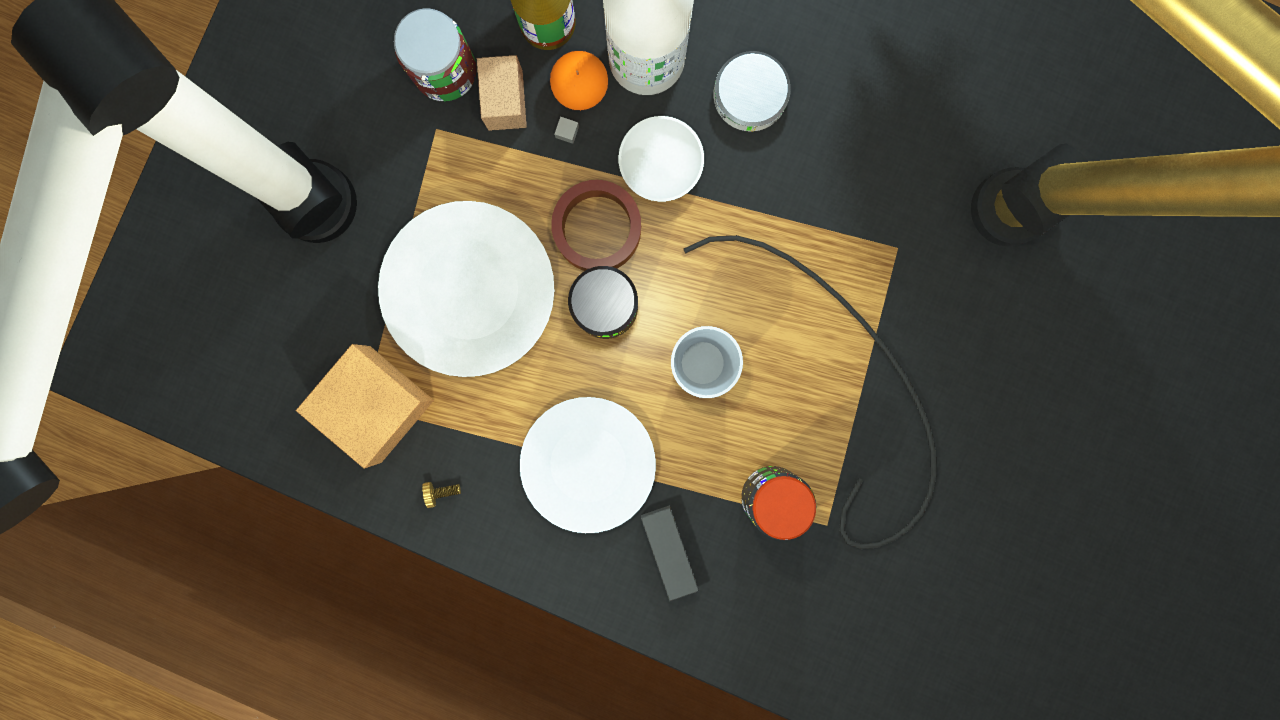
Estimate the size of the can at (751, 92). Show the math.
Real size ≈ 8.9 cm
Endpoints: (739, 129), (764, 53)
Size in pixels = √((764 - 739)² + (129 - 53)²) = 80 px
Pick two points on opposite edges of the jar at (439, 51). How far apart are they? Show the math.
Real size ≈ 7.1 cm
Endpoints: (404, 70), (464, 39)
Size in pixels = √((464 - 404)² + (70 - 39)²) = 68 px
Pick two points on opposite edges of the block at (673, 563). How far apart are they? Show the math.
Real size ≈ 9.9 cm
Endpoints: (655, 511), (684, 595)
Size in pixels = √((684 - 655)² + (595 - 511)²) = 89 px
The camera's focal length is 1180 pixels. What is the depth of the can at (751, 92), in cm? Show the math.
Distance from the camera = focal length · real size / size in pixels = 1180 · 8.9 / 80 = 131.3 cm
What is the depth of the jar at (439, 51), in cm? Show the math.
Distance from the camera = focal length · real size / size in pixels = 1180 · 7.1 / 68 = 123.2 cm
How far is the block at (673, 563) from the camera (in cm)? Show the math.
Distance from the camera = focal length · real size / size in pixels = 1180 · 9.9 / 89 = 131.3 cm
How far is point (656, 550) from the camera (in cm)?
131.8
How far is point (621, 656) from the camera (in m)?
2.055
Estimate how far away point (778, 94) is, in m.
1.318
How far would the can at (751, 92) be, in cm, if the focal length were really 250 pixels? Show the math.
Distance from the camera = focal length · real size / size in pixels = 250 · 8.9 / 80 = 27.8 cm
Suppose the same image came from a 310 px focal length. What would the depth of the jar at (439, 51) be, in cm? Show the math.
Distance from the camera = focal length · real size / size in pixels = 310 · 7.1 / 68 = 32.4 cm
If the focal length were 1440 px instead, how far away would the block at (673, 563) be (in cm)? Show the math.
Distance from the camera = focal length · real size / size in pixels = 1440 · 9.9 / 89 = 160.2 cm
